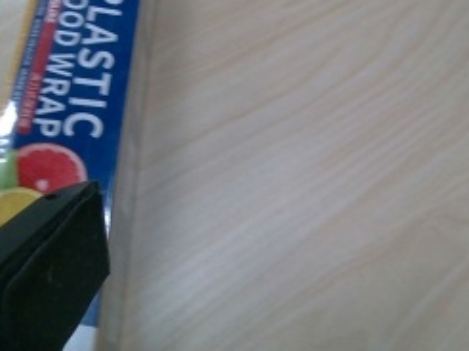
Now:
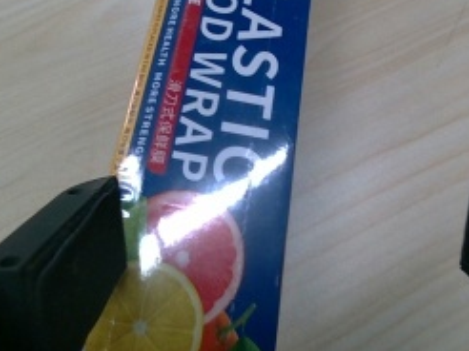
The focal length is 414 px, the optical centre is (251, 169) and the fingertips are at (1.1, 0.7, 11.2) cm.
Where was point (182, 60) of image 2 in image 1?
[41, 59]
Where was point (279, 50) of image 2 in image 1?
[114, 50]
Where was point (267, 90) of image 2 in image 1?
[105, 76]
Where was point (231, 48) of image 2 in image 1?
[78, 50]
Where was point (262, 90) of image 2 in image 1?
[100, 76]
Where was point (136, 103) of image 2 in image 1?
[7, 91]
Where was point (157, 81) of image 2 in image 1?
[23, 75]
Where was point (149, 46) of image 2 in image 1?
[17, 52]
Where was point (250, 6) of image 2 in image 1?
[93, 22]
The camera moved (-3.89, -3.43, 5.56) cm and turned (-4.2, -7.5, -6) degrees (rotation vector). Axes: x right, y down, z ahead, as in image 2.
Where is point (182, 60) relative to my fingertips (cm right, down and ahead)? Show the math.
In image 1: (41, 59)
Lens distortion: small
With the camera's turn undone = (41, 59) rotated by (4.2, 7.5, 6) degrees = (115, 15)
Parallax in x = 115 - 182 = -67 px
Pixels from centre = 115 - 251 = -136 px
Depth = (focal length * move right - pixels from centre * move ahead) / parallax = (414 * (-3.89) - (-136) * 5.56) / (-67) = (-1610.46 - (-756.16)) / (-67) = -854.3 / (-67) = 12.8 cm
Right of the camera = (x - centre x) * depth / focal length = (182 - 251) * 12.8 / 414 = -2.1 cm
Down from the camera = (y - centre y) * depth / focal length = (60 - 169) * 12.8 / 414 = -3.4 cm
From the fingertips = (right, down, depth) - fingertips = (-2.1, -3.4, 12.8) - (1.1, 0.7, 11.2) = (-3.2, -4.1, 1.6) cm
Between the fingers? no
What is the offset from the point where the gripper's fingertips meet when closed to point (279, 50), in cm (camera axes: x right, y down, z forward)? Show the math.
In image 1: (114, 50)
Lens distortion: small
With the camera's turn undone = (114, 50) rotated by (4.2, 7.5, 6) degrees = (184, 10)
Parallax in x = 184 - 279 = -95 px
Pixels from centre = 184 - 251 = -67 px
Depth = (focal length * move right - pixels from centre * move ahead) / parallax = (414 * (-3.89) - (-67) * 5.56) / (-95) = (-1610.46 - (-372.52)) / (-95) = -1237.94 / (-95) = 13.0 cm
Right of the camera = (x - centre x) * depth / focal length = (279 - 251) * 13.0 / 414 = 0.9 cm
Down from the camera = (y - centre y) * depth / focal length = (50 - 169) * 13.0 / 414 = -3.7 cm
From the fingertips = (right, down, depth) - fingertips = (0.9, -3.7, 13.0) - (1.1, 0.7, 11.2) = (-0.2, -4.4, 1.8) cm
Between the fingers? no
